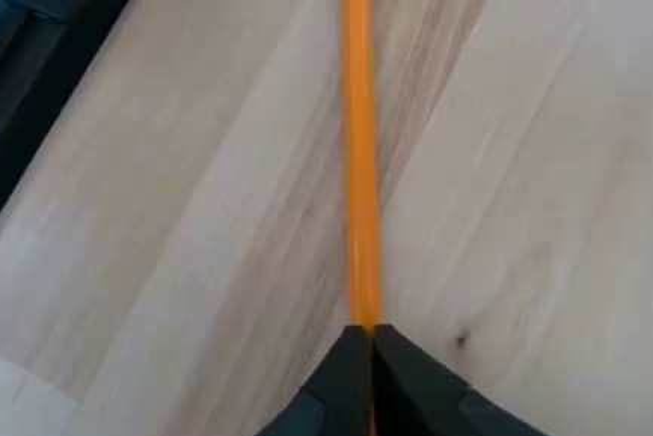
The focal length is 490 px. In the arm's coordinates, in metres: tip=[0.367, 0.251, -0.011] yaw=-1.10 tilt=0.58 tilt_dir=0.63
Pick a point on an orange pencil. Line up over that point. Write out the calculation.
Orange pencil: pixel (358, 294)
Going straight down, the gripper lands at: (370, 357)
Gap right in the picture ≈ -0.002 m
Gap up in the picture ≈ 0.013 m
Picture right, in the arm's axes = (cos(yaw), sin(yaw)) = (cos(-1.10), sin(-1.10)) = (0.454, -0.891)
Picture up, in the arm's axes = (-sin(yaw), cos(yaw)) = (0.891, 0.454)
Move = gap right * picture right + gap up * picture up = -0.002 * (0.454, -0.891) + 0.013 * (0.891, 0.454) = (0.011, 0.008) m
New position = tip + move = (0.367, 0.251) + (0.011, 0.008) = (0.378, 0.259) m
Distance to move = sqrt(0.011^2 + 0.008^2) = 0.014 m
Lined up to begin with (within 0.02 m)? 0.014 < 0.02, so yes
